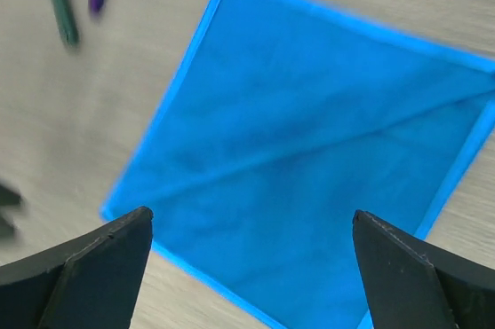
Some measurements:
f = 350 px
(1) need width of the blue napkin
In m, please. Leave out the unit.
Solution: 0.242
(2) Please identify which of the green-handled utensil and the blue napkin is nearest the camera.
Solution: blue napkin
